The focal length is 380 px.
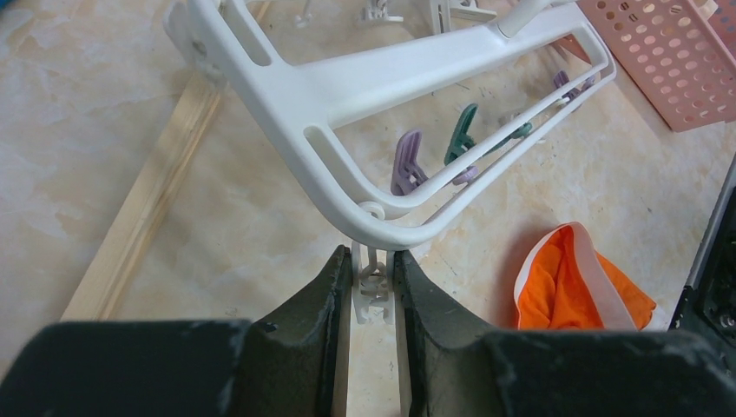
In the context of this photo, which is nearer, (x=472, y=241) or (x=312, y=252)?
(x=312, y=252)

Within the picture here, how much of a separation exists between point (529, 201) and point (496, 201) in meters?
0.038

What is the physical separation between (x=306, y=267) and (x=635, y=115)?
40.5cm

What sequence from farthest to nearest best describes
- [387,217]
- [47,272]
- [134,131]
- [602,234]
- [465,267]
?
[602,234]
[465,267]
[134,131]
[47,272]
[387,217]

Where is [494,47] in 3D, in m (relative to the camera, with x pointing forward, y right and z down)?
(0.216, 0.070, -0.093)

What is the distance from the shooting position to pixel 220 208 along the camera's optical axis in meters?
0.233

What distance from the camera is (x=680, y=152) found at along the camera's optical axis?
0.440 meters

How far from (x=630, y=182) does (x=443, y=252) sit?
0.822 feet

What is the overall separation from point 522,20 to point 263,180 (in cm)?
18.8

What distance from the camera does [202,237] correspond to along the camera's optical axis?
227 millimetres

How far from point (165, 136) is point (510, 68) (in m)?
0.303

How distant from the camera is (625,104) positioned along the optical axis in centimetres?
41.4

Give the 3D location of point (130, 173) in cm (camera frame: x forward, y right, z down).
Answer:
(21.7, -14.2, -2.0)

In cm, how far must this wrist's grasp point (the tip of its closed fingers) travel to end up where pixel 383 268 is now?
0.8

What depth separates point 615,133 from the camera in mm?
399

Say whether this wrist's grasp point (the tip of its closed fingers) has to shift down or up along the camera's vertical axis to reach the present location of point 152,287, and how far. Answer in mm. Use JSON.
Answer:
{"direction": "down", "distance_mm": 26}

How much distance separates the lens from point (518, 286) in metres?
0.304

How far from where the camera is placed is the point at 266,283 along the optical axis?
23.7 cm

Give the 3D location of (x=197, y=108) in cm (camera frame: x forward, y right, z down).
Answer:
(19.5, -9.2, -5.2)

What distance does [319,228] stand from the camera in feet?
0.840

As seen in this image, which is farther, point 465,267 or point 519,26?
point 465,267

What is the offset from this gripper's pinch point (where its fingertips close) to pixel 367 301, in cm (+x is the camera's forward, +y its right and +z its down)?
(-0.4, -0.3, 1.7)

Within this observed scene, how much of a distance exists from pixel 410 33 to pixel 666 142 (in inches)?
13.36

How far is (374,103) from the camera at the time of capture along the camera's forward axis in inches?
5.84

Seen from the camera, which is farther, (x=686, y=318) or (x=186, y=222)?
(x=686, y=318)

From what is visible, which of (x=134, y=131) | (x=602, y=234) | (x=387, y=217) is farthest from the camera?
(x=602, y=234)

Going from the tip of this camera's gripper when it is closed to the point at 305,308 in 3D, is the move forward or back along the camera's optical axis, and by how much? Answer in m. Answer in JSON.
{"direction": "back", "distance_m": 0.063}
